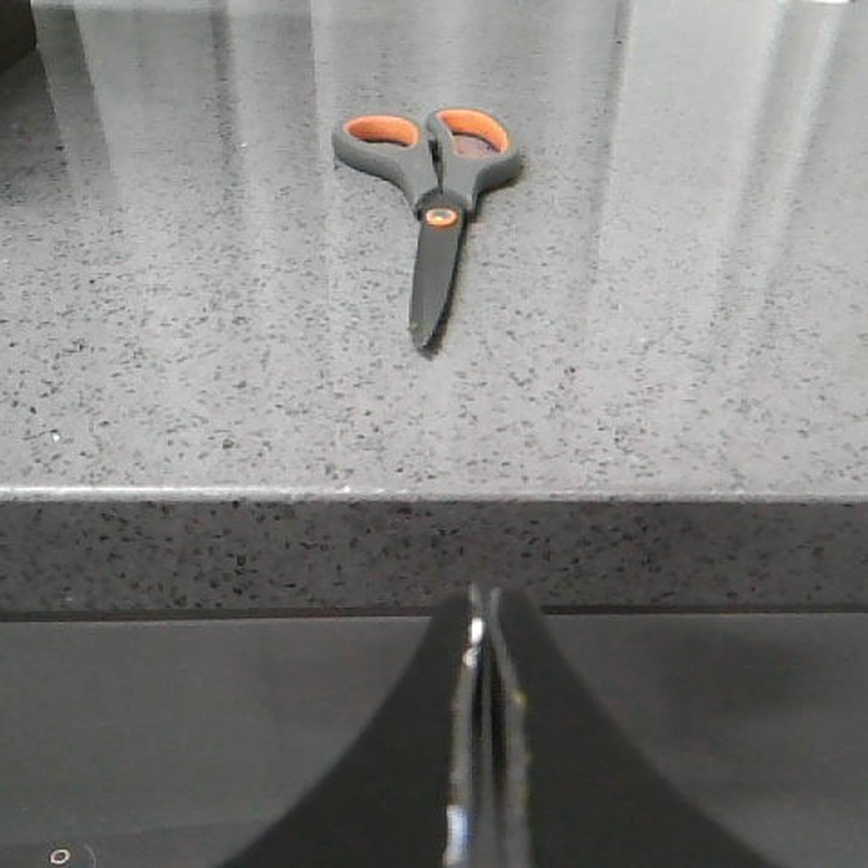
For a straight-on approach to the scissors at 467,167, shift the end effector 0.3 cm to the left and 3.9 cm up.
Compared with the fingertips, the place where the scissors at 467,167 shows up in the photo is higher.
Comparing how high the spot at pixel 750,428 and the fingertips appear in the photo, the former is higher.
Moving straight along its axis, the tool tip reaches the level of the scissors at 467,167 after 27.1 cm.
